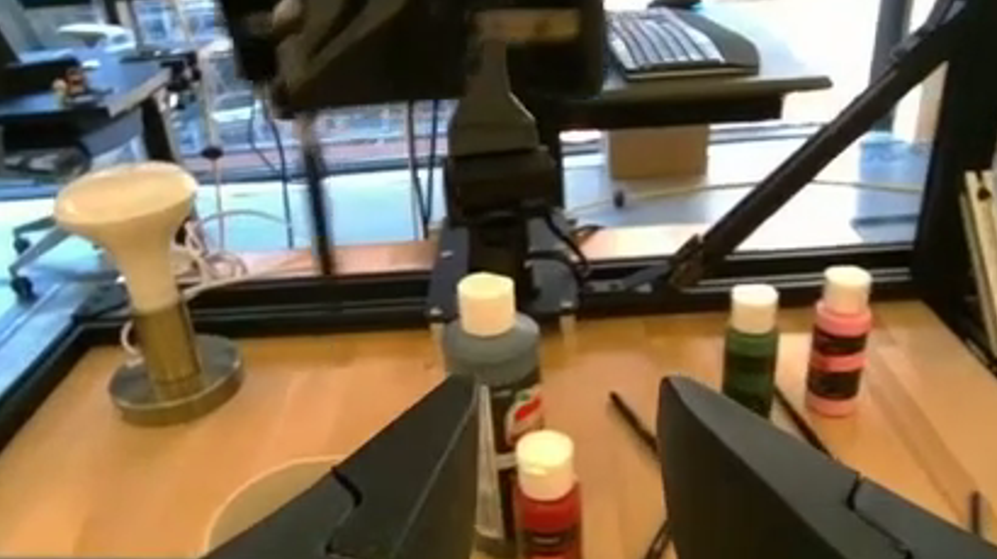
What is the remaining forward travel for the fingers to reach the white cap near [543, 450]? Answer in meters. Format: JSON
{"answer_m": 0.223}
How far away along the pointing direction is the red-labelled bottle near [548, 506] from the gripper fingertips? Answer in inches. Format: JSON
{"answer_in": 8.4}
